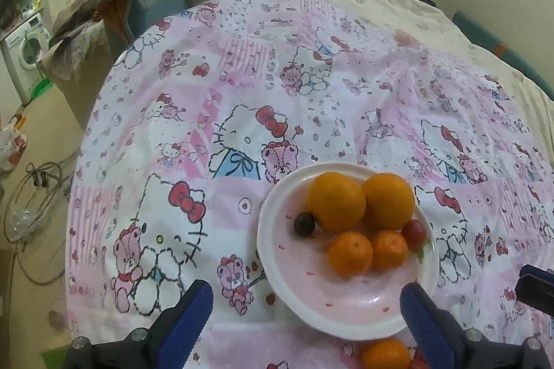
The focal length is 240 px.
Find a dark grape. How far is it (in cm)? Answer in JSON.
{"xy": [304, 223], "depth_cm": 24.0}
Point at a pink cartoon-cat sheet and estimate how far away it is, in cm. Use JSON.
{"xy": [264, 81], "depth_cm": 35.3}
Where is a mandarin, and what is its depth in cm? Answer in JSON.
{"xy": [385, 358], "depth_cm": 17.7}
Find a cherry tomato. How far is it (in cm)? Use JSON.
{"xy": [414, 234], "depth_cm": 24.7}
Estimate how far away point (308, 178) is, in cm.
26.6
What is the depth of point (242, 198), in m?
0.24
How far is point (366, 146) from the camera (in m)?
0.32
